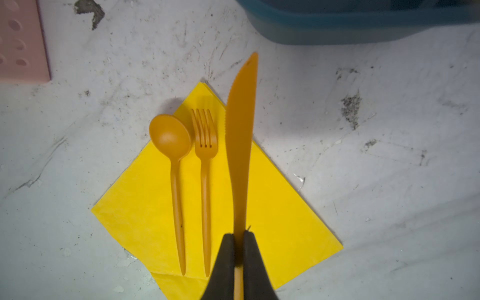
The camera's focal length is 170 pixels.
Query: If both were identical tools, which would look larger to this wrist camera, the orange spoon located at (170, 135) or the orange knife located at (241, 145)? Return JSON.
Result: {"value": "the orange knife"}
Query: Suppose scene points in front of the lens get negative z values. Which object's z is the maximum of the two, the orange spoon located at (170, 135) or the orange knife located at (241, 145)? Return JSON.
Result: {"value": "the orange knife"}
